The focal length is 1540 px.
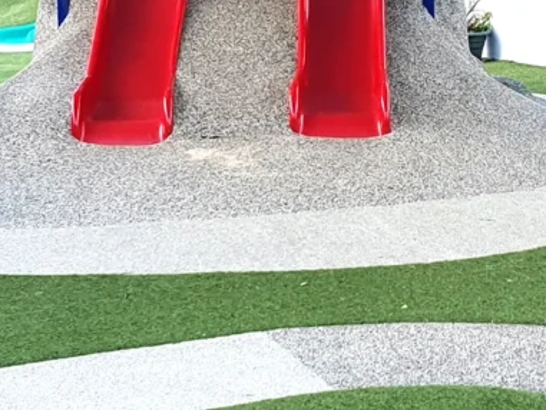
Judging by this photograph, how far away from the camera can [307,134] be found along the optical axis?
29.7 ft

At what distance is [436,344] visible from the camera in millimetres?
5361

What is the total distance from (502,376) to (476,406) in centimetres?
35

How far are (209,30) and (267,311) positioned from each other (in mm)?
4271

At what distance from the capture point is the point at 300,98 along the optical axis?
30.4 feet

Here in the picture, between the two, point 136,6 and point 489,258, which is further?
point 136,6

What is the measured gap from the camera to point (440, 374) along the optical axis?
498cm

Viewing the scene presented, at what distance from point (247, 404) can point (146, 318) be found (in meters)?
1.24

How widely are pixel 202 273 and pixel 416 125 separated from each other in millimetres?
2820

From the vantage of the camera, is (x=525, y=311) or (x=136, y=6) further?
(x=136, y=6)

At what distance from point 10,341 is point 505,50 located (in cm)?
1218

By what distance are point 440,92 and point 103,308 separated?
3.98 meters

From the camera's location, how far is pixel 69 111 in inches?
367

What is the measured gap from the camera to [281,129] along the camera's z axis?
9.22 meters

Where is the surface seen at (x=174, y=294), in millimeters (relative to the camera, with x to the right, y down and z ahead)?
(-399, 362, 6274)

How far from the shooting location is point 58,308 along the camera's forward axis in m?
6.10

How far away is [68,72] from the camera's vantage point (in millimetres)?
9774

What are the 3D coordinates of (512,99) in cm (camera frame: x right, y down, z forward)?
(150, -66, 961)

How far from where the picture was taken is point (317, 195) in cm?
824

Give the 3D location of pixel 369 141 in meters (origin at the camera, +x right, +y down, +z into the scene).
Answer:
(0.55, -0.37, 8.84)
